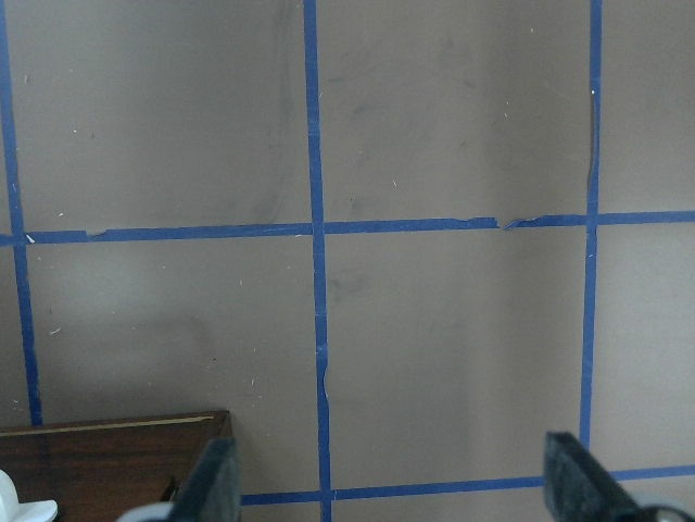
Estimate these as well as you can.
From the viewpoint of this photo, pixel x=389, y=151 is 421 mm away.
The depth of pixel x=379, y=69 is 412 mm.
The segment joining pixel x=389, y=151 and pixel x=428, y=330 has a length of 157 mm.
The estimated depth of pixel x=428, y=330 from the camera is 441 mm.
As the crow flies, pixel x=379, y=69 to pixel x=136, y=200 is 226 mm.
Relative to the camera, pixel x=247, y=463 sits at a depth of 445 mm.
